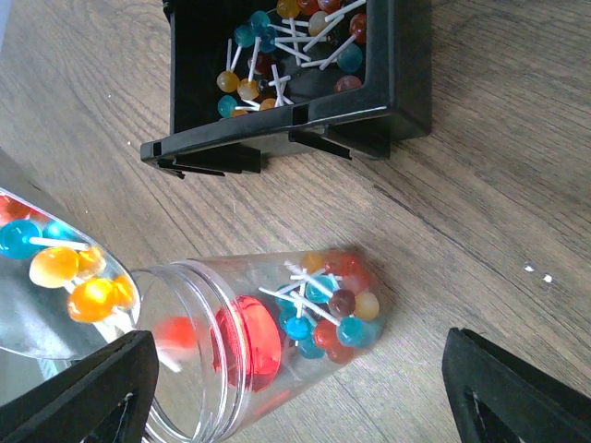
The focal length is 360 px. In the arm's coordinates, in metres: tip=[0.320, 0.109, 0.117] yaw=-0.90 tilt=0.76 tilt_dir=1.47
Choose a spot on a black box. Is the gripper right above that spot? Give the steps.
Black box: pixel (392, 99)
Going straight down, the gripper lands at: (417, 300)
Error right in the picture ≈ 0.017 m (measured parallel to the ground, though from here the point appears left of the landing spot)
Error up in the picture ≈ 0.073 m
Picture right, in the arm's axes = (cos(yaw), sin(yaw)) = (cos(-0.90), sin(-0.90)) = (0.622, -0.783)
Picture up, in the arm's axes = (-sin(yaw), cos(yaw)) = (0.783, 0.622)
Move = error right × picture right + error up × picture up = 0.017 × (0.622, -0.783) + 0.073 × (0.783, 0.622) = (0.068, 0.032) m
New position = tip + move = (0.320, 0.109) + (0.068, 0.032) = (0.388, 0.141) m
Distance to move = √(0.068² + 0.032²) = 0.075 m
Lined up (within 0.02 m)? 0.075 ≥ 0.02, so no
